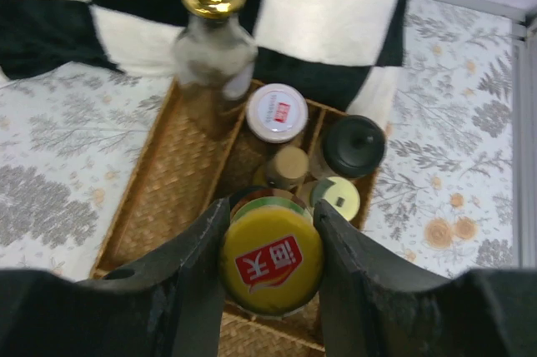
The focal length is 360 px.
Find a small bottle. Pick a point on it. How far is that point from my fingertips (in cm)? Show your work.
Where the fingertips would meet: at (271, 205), depth ≈ 14.9 cm
Small bottle: at (214, 51), depth ≈ 25.5 cm
Ahead = object depth - fingertip depth = 25.5 - 14.9 = 10.6 cm
Right of the fingertips ≈ -4.1 cm
Down from the fingertips ≈ -9.6 cm
Distance = √(ahead² + right² + down²) = √(10.6² + (-4.1)² + (-9.6)²) = 14.9 cm
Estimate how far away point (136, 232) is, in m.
0.417
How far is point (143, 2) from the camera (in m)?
0.319
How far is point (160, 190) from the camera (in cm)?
43.1
